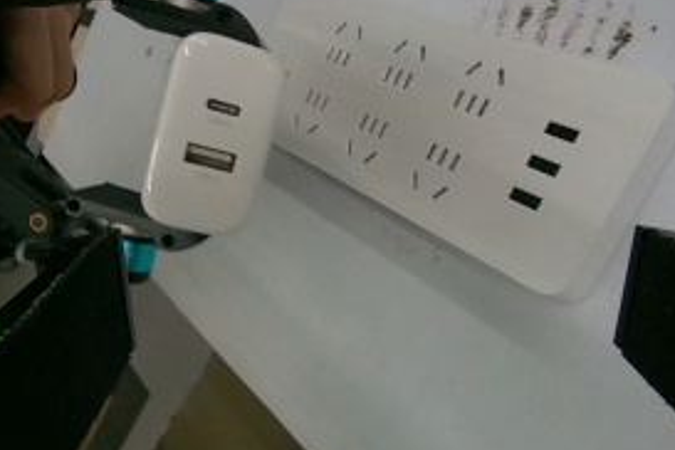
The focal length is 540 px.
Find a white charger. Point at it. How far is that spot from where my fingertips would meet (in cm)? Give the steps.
Where the fingertips would meet: pixel (358, 248), depth ≈ 11.2 cm
White charger: pixel (213, 142), depth ≈ 12.8 cm
Ahead = object depth - fingertip depth = 12.8 - 11.2 = 1.6 cm
Right of the fingertips ≈ -3.3 cm
Down from the fingertips ≈ -2.4 cm
Total distance = sqrt(ahead^2 + right^2 + down^2) = sqrt(1.6^2 + (-3.3)^2 + (-2.4)^2) = 4.4 cm
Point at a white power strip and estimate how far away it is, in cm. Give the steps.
Pixel: (500, 137)
Opposite edges: (404, 214), (499, 38)
Apparent size = sqrt((499 - 404)^2 + (214 - 38)^2) = 200 px
True size ≈ 8.4 cm
Distance from the camera = focal length * true size / apparent size = 540 * 8.4 / 200 = 22.7 cm
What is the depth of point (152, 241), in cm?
14.7
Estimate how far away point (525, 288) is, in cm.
22.4
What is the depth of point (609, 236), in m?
0.19
